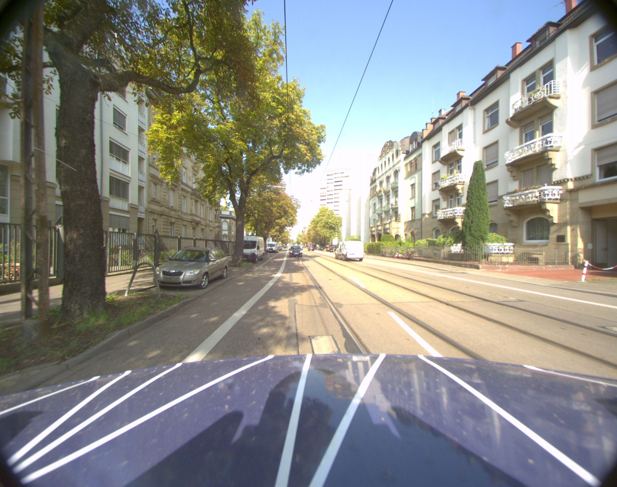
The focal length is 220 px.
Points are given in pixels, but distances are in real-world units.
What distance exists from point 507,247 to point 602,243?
15.0 feet

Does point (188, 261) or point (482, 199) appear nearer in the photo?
point (188, 261)

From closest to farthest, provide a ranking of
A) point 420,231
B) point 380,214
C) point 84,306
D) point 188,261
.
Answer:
point 84,306
point 188,261
point 420,231
point 380,214

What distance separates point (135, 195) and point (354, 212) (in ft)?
174

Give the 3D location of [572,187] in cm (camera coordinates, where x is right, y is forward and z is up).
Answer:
(1682, 1389, 372)

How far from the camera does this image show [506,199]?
1700cm

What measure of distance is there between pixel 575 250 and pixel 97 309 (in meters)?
22.8

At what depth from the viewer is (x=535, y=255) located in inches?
615

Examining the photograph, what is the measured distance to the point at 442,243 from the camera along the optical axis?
1802 centimetres

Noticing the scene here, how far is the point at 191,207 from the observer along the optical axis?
99.7ft

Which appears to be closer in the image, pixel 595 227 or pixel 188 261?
pixel 188 261

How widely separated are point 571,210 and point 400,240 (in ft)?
53.8

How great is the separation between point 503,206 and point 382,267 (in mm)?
12270

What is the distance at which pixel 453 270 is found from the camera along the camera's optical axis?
1434cm

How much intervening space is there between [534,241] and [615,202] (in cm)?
459

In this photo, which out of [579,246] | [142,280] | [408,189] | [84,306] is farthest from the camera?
[408,189]

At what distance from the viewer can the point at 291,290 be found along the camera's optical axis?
7.93m

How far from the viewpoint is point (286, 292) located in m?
7.72

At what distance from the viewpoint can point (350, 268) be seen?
15248 millimetres

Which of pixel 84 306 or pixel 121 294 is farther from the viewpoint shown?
pixel 121 294

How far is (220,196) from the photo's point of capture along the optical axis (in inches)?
667

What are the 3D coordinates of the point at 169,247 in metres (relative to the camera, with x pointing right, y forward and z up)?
(-9.36, 14.44, -0.09)

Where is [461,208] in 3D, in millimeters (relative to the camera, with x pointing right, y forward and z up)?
(15362, 21961, 3818)
